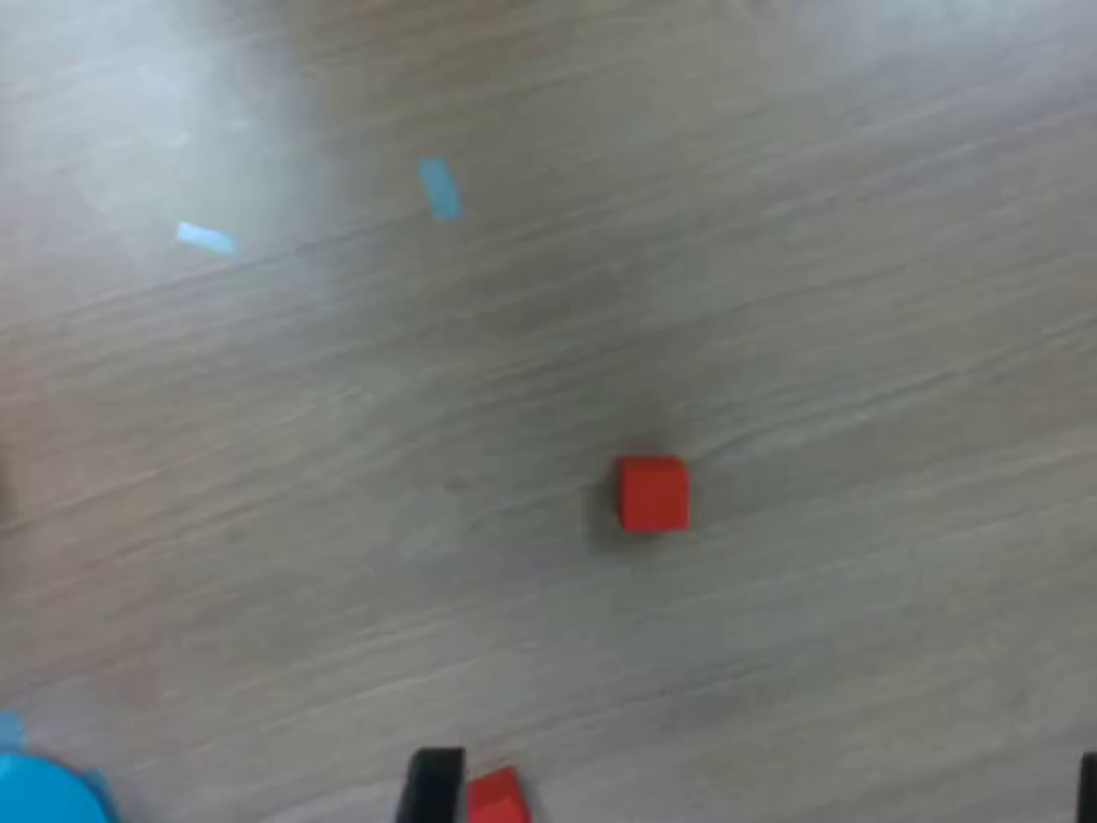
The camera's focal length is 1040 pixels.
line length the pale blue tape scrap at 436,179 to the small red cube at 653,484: 148mm
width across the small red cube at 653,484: 27mm
